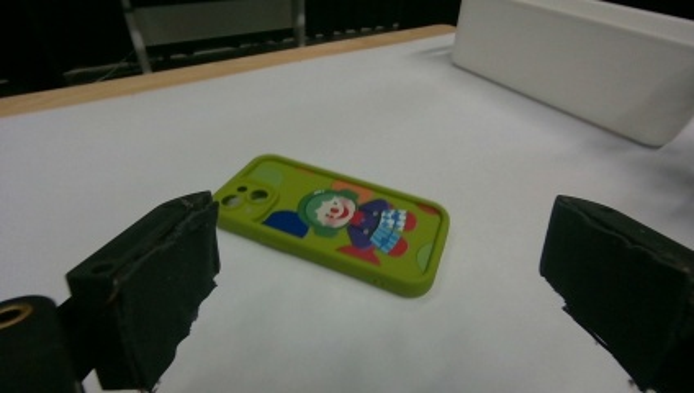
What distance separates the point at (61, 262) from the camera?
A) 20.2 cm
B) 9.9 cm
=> A) 20.2 cm
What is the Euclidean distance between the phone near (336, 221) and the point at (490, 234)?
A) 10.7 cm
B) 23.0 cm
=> A) 10.7 cm
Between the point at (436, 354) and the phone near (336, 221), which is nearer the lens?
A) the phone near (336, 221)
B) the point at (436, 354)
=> B) the point at (436, 354)
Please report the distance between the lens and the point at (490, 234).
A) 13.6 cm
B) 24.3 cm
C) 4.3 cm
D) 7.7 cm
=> B) 24.3 cm
